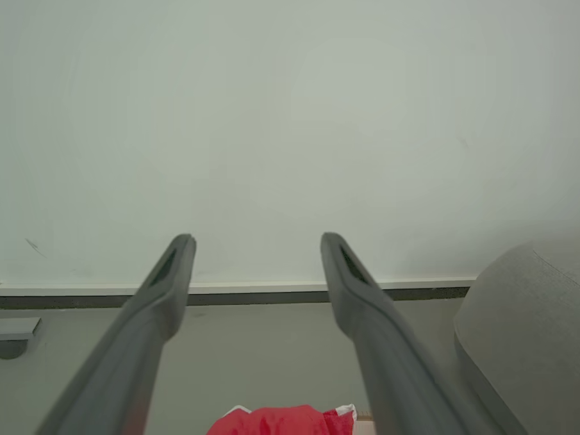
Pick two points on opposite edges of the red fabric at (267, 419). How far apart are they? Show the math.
Actual size ~ 18.4 cm
Edges: (217, 419), (356, 419)
Size in pixels = 356 - 217 = 139 px
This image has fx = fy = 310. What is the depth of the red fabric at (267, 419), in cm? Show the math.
Depth = focal length * actual size / size in pixels = 310 * 18.4 / 139 = 41.0 cm
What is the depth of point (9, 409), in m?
0.537
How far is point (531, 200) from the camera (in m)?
0.730
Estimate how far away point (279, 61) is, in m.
0.540
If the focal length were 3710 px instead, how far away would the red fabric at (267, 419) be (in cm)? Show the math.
Depth = focal length * actual size / size in pixels = 3710 * 18.4 / 139 = 491.1 cm
